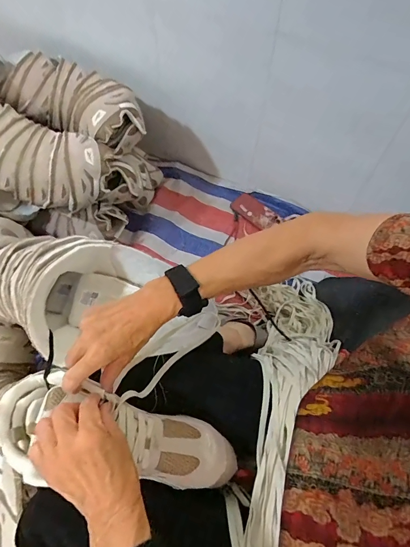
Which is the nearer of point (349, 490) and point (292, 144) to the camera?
point (349, 490)

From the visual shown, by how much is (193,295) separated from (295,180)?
0.740 meters

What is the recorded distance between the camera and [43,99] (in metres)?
0.755

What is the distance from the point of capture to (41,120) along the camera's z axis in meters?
0.788

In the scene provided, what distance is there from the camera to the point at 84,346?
1.088ft

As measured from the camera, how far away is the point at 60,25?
2.903ft

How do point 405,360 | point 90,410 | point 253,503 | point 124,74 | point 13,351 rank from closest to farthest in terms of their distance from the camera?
point 405,360, point 90,410, point 253,503, point 13,351, point 124,74

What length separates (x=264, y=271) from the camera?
35.8 centimetres

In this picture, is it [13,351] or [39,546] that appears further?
[13,351]

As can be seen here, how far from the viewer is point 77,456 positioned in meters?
0.286

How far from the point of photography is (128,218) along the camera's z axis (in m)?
0.901

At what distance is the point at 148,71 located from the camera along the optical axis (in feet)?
2.773

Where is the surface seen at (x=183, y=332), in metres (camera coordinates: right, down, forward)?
(-0.032, 0.086, 0.480)

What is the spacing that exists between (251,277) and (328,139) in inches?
23.18

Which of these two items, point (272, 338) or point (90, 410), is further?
point (272, 338)

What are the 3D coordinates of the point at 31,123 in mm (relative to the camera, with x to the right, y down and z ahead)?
(-376, -326, 717)

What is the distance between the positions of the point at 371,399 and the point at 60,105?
84.2cm

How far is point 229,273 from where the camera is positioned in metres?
0.357

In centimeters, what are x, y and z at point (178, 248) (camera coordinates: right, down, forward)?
(-7.5, -6.9, 92.0)

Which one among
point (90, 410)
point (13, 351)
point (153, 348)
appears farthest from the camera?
point (13, 351)

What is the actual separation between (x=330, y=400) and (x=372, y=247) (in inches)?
6.44

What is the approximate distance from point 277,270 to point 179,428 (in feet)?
0.704

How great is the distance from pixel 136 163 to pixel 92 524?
732 millimetres
